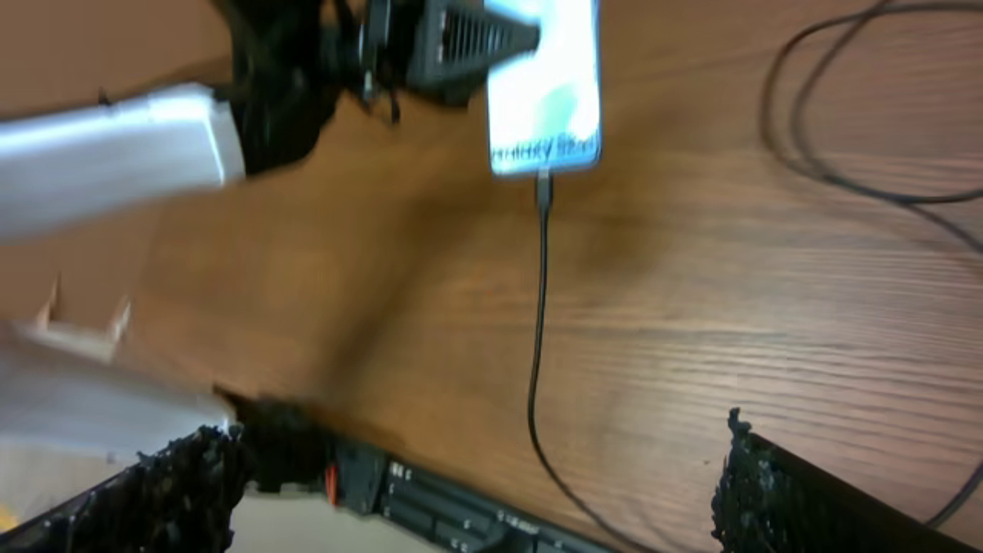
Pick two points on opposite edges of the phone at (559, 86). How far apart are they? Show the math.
Physical size ≈ 7.3 cm
Endpoints: (489, 88), (600, 86)
Apparent size = √((600 − 489)² + (88 − 86)²) = 111 px
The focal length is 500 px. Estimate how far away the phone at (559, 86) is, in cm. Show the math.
Depth = focal length × physical size / apparent size = 500 × 7.3 / 111 = 32.9 cm
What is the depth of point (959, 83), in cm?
39.7
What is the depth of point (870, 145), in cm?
41.3
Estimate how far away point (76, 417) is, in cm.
32.6
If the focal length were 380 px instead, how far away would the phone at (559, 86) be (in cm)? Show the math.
Depth = focal length × physical size / apparent size = 380 × 7.3 / 111 = 25.0 cm
